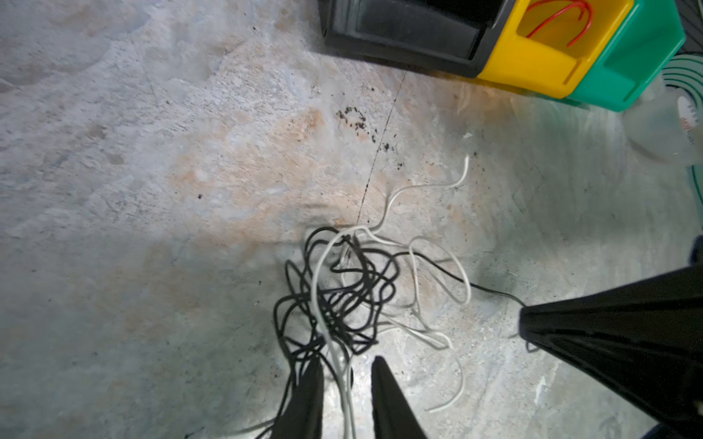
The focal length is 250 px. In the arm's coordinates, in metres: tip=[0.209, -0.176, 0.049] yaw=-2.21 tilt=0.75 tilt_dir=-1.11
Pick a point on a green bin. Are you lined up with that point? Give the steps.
Green bin: at (631, 66)
Where the gripper would land, going straight down: (311, 341)
Gap right in the image ≈ 0.333 m
Gap up in the image ≈ 0.238 m
Image right, in the arm's axes = (cos(yaw), sin(yaw)) = (cos(-2.21), sin(-2.21)) = (-0.597, -0.803)
Image up, in the arm's axes = (-sin(yaw), cos(yaw)) = (0.803, -0.597)
Move = gap right · image right + gap up · image up = 0.333 · (-0.597, -0.803) + 0.238 · (0.803, -0.597) = (-0.008, -0.409) m
New position = tip + move = (0.209, -0.176) + (-0.008, -0.409) = (0.201, -0.585) m
Length of the move = √((-0.008)² + (-0.409)²) = 0.409 m
Lined up (within 0.02 m)? 0.409 ≥ 0.02, so no
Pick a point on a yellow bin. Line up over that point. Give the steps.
Yellow bin: at (538, 64)
Where the gripper would land, going straight down: (311, 341)
Gap right in the image ≈ 0.170 m
Gap up in the image ≈ 0.186 m
Image right, in the arm's axes = (cos(yaw), sin(yaw)) = (cos(-2.21), sin(-2.21)) = (-0.597, -0.803)
Image up, in the arm's axes = (-sin(yaw), cos(yaw)) = (0.803, -0.597)
Move = gap right · image right + gap up · image up = 0.170 · (-0.597, -0.803) + 0.186 · (0.803, -0.597) = (0.048, -0.248) m
New position = tip + move = (0.209, -0.176) + (0.048, -0.248) = (0.257, -0.424) m
Length of the move = √(0.048² + (-0.248)²) = 0.253 m
Lined up before moving (within 0.02 m)? 0.253 ≥ 0.02, so no
